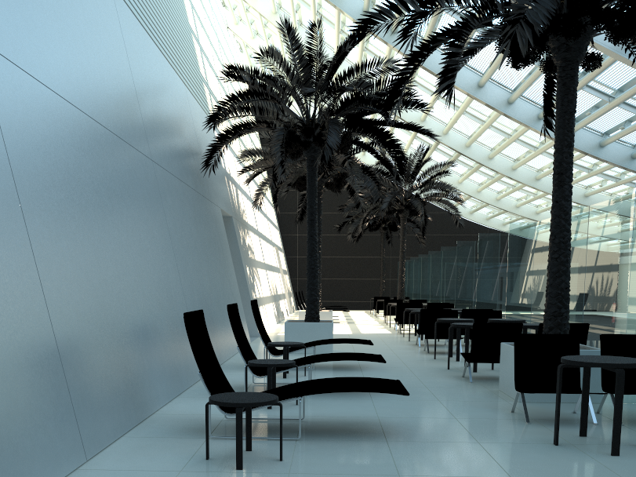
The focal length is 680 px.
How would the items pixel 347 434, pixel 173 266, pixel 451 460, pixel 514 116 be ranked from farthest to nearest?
pixel 514 116, pixel 173 266, pixel 347 434, pixel 451 460

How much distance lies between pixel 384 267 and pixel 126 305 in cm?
2933

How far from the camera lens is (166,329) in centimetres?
869

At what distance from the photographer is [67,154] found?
669cm

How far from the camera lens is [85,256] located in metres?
6.41

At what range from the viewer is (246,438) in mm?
5563

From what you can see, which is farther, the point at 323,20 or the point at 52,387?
the point at 323,20

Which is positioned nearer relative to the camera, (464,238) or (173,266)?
(173,266)

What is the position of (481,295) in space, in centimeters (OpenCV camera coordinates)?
(394, 138, 1672)

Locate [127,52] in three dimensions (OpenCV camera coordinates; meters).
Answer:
(-2.77, -2.64, 10.53)

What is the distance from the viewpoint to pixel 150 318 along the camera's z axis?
805 cm

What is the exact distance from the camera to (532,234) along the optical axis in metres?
14.0

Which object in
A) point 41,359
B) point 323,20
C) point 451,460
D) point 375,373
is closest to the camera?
point 41,359

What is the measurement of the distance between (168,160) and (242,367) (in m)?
3.63

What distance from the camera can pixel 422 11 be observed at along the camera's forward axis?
10.1 metres

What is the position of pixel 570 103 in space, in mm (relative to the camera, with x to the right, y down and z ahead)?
(3059, -1581, 8920)

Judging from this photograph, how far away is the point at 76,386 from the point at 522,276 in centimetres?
1048

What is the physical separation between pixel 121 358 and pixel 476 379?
5.73 m

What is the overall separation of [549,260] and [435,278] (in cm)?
1647

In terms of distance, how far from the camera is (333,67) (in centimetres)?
1443

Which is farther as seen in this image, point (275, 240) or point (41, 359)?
point (275, 240)

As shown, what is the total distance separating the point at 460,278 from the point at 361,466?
49.0 ft

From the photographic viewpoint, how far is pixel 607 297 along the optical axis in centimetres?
1013
